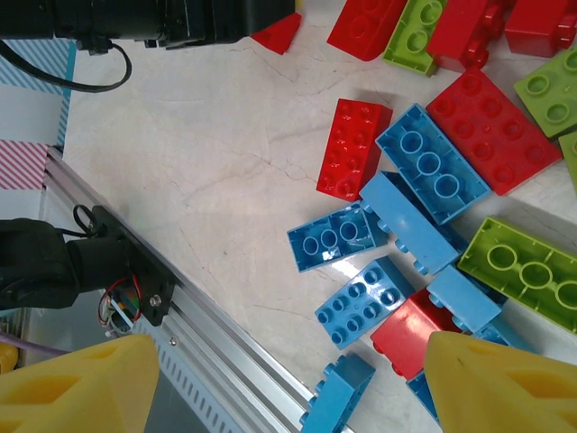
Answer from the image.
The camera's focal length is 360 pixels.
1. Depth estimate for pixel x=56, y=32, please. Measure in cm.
In this image, the depth of pixel x=56, y=32 is roughly 17.7 cm.
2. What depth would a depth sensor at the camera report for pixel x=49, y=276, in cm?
Seen from the camera, pixel x=49, y=276 lies at a depth of 34.3 cm.
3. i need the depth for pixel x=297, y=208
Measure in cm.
From the look of it, pixel x=297, y=208 is 28.2 cm from the camera.
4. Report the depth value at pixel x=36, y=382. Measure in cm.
Pixel x=36, y=382 lies at roughly 7.0 cm from the camera.
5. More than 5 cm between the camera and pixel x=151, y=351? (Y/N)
Y
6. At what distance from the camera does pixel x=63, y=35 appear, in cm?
The z-distance from the camera to pixel x=63, y=35 is 18.1 cm.
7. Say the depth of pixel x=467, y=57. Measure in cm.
Pixel x=467, y=57 appears at a camera distance of 18.1 cm.
